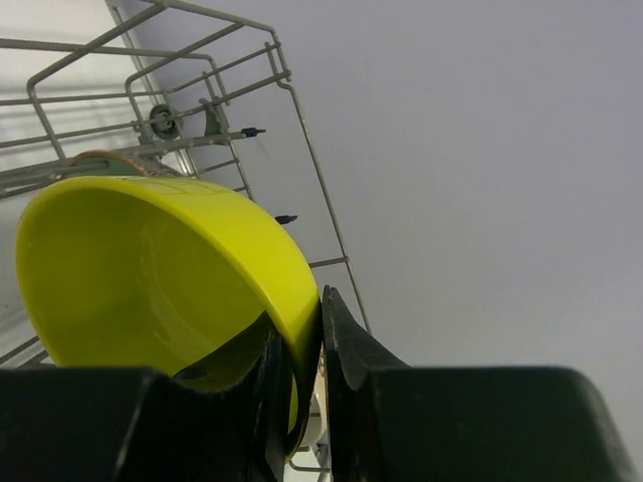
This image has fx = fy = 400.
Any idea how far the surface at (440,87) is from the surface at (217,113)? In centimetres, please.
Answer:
Approx. 22.1 cm.
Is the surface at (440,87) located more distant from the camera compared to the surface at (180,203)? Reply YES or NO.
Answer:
YES.
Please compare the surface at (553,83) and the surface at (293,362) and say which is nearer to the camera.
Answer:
The surface at (293,362).
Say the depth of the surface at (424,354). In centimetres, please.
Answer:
Approx. 51.7 cm.
